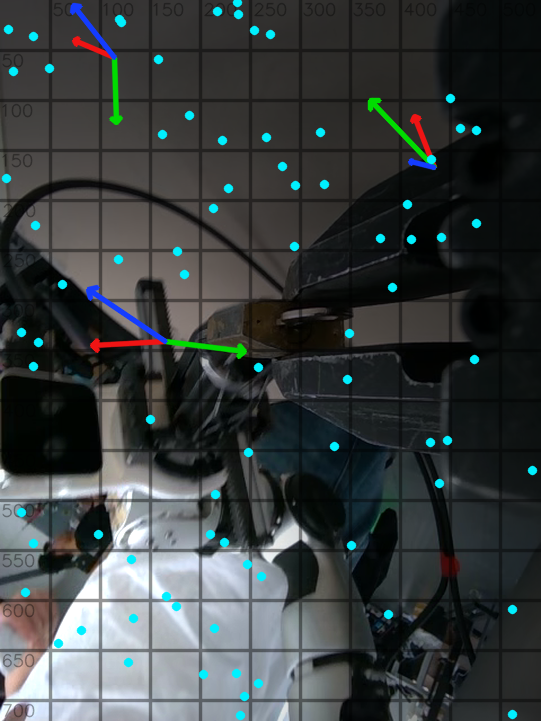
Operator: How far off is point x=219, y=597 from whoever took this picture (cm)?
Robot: 57.3 cm
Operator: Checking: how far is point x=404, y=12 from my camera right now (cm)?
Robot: 16.6 cm
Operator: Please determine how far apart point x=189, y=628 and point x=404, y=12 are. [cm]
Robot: 61.3 cm
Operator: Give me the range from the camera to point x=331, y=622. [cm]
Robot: 29.9 cm
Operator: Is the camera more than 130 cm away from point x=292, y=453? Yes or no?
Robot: no
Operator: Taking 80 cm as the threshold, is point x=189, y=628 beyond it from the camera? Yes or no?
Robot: no
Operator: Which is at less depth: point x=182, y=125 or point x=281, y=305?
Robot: point x=281, y=305
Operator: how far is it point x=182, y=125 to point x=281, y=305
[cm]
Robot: 22.9 cm
